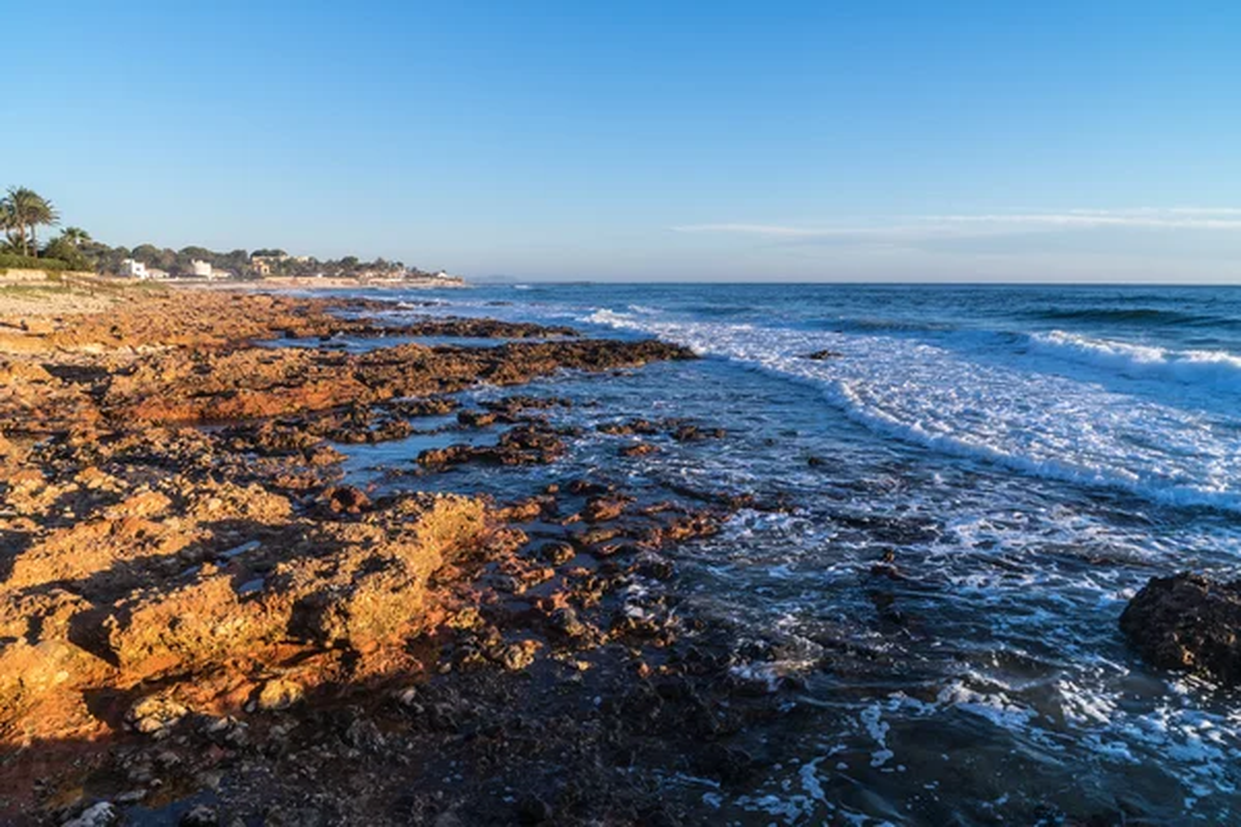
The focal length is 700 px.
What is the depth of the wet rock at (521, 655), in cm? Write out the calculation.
Edge pixels: (498, 655), (536, 655)
Real span: about 28.0 cm
Span in the image = 536 - 498 = 38 px
Depth = focal length * real span / span in the image = 700 * 28.0 / 38 = 515.8 cm
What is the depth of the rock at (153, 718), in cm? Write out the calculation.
Edge pixels: (125, 715), (187, 715)
Real span: about 37.9 cm
Span in the image = 187 - 125 = 62 px
Depth = focal length * real span / span in the image = 700 * 37.9 / 62 = 427.9 cm
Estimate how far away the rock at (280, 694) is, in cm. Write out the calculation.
Edge pixels: (257, 694), (305, 694)
Real span: about 31.4 cm
Span in the image = 305 - 257 = 48 px
Depth = focal length * real span / span in the image = 700 * 31.4 / 48 = 457.9 cm
